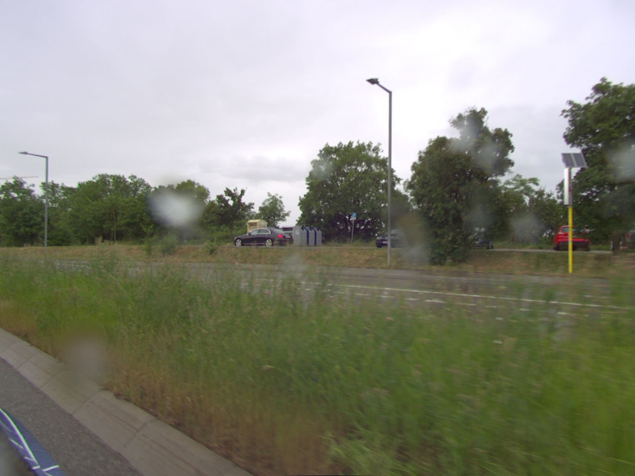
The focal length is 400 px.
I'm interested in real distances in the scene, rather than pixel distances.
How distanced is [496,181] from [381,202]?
19.6 m

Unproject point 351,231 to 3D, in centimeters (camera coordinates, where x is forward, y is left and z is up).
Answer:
(4334, -373, 76)

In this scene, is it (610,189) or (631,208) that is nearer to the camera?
(610,189)

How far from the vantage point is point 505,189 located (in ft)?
54.6

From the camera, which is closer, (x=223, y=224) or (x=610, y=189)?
(x=610, y=189)

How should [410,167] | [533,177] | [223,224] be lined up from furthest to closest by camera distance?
[223,224], [533,177], [410,167]

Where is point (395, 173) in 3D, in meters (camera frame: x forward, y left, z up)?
(37.60, -7.46, 5.98)

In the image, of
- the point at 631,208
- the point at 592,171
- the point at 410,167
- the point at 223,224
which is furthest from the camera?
the point at 223,224

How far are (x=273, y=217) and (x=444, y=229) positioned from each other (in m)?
25.7

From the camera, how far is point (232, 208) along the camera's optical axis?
3532 centimetres

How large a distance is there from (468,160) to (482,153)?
570 millimetres

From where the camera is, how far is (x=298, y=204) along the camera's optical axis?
1715 inches

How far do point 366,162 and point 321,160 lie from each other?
585 centimetres

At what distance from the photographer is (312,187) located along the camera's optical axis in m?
37.1

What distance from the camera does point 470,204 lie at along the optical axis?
16597 millimetres

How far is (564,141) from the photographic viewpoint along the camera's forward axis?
15813 mm

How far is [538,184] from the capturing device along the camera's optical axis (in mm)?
29614

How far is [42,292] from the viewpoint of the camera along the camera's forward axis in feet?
25.8

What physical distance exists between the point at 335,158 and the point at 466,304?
28640 mm

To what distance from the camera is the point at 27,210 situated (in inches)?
2106

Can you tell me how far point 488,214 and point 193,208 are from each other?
29.5 metres

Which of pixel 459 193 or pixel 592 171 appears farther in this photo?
pixel 459 193

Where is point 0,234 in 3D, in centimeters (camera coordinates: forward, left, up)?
(5451, 4213, 46)
